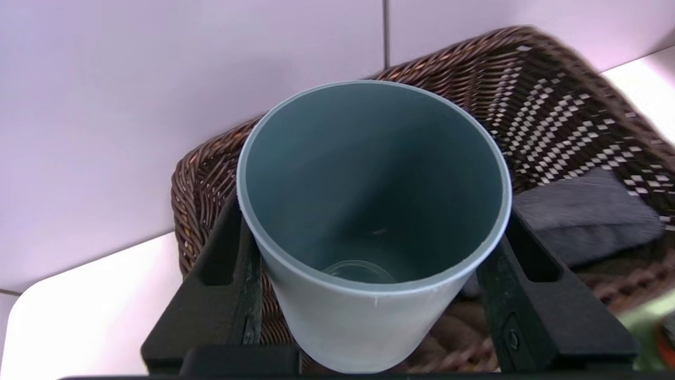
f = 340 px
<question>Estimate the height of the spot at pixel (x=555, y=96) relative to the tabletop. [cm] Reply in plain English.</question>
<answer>It's 8.2 cm up.</answer>
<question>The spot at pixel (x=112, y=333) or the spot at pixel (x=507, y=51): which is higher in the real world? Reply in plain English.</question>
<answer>The spot at pixel (x=507, y=51) is higher.</answer>
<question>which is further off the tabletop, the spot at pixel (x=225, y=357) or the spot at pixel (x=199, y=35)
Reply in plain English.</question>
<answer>The spot at pixel (x=225, y=357) is higher.</answer>
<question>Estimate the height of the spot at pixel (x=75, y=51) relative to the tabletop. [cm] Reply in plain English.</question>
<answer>It's 19.2 cm up.</answer>
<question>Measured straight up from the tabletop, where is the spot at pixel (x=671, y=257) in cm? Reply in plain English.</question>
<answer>Its height is 9.9 cm.</answer>
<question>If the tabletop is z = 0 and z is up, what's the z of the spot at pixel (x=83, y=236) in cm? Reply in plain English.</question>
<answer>It's 4.1 cm up.</answer>
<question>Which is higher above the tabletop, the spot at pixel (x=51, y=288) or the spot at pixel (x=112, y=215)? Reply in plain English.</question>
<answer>It's the spot at pixel (x=112, y=215).</answer>
